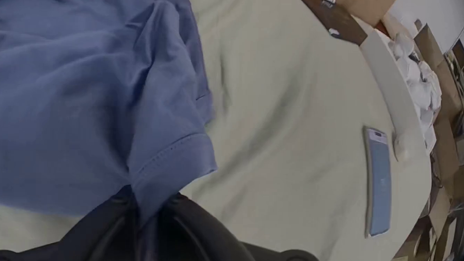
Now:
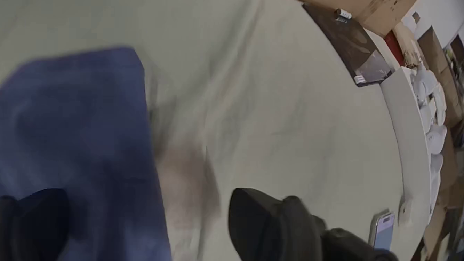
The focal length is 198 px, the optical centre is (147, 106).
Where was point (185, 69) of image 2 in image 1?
[205, 0]
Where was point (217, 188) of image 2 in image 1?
[228, 48]
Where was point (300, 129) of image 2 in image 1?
[280, 38]
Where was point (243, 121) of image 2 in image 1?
[240, 25]
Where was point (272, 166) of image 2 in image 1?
[262, 48]
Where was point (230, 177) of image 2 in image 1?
[234, 45]
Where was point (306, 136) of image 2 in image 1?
[285, 42]
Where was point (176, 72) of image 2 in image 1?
[199, 0]
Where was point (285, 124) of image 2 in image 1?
[268, 32]
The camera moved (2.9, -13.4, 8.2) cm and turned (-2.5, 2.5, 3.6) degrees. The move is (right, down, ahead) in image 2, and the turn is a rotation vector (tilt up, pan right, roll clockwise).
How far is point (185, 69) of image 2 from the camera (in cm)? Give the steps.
Match in image 1: (205, 0)
Lens distortion: too large to triangulate
Depth by eye ≈ 16.0 cm
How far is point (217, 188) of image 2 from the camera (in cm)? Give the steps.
Match in image 1: (228, 48)
Lens distortion: too large to triangulate
Depth by eye ≈ 12.1 cm
